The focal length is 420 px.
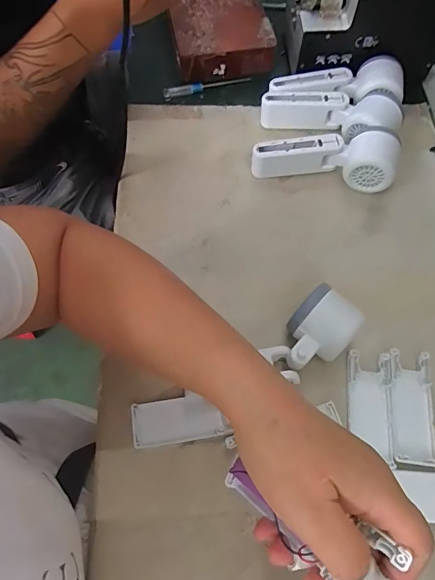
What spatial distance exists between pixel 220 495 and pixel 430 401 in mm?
213

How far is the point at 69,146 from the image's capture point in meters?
0.681

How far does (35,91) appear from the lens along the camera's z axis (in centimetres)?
41.5

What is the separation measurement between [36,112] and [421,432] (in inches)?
18.94

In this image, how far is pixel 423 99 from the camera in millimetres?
569

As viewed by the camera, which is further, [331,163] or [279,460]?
[331,163]

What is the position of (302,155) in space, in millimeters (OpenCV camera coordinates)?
(97, -154, 481)

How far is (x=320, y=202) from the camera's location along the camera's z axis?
19.30 inches

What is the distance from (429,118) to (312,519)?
1.791ft

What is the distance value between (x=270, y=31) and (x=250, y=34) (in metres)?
0.028

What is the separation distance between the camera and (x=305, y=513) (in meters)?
0.190

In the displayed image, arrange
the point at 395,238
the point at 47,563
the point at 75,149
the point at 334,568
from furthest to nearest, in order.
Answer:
the point at 75,149 > the point at 395,238 > the point at 47,563 > the point at 334,568

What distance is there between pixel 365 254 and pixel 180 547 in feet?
1.109

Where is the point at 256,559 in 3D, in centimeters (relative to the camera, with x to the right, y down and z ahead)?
(3.2, 22.1, 34.5)

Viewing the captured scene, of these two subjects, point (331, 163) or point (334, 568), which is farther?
point (331, 163)

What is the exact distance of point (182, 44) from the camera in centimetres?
54.6

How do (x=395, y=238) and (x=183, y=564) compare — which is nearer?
(x=183, y=564)

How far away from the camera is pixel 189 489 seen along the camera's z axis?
0.365 metres

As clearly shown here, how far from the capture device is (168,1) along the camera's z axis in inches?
16.10

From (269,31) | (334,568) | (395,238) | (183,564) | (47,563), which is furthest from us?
(269,31)

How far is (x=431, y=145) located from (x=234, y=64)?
0.276 m

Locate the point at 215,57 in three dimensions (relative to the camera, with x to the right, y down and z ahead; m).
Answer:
(-0.003, -0.301, 0.545)

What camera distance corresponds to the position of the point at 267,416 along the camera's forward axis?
213mm
